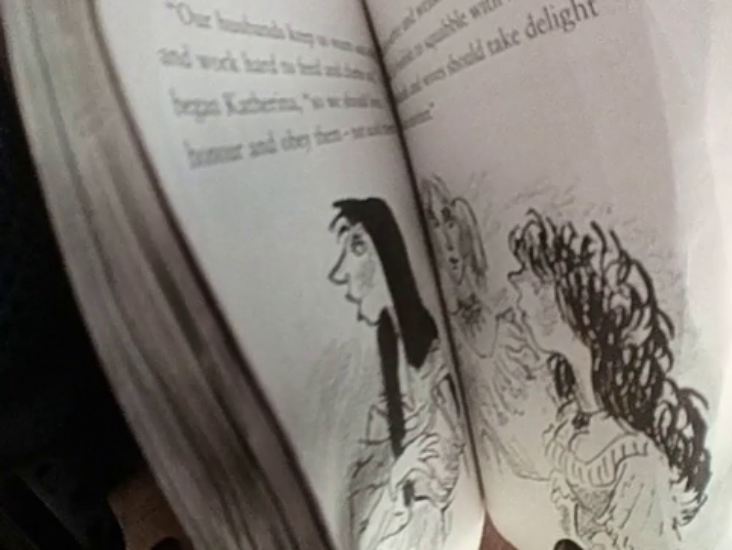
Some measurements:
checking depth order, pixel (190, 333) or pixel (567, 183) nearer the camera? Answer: Pixel (190, 333)
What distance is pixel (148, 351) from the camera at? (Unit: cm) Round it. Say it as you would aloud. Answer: Six centimetres
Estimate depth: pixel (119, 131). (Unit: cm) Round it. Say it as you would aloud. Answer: Six centimetres
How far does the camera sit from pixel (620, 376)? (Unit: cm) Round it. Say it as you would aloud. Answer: Nine centimetres
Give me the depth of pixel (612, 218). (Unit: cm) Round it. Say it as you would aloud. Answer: Nine centimetres
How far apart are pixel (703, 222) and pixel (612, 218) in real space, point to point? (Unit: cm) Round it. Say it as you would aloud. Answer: Two centimetres
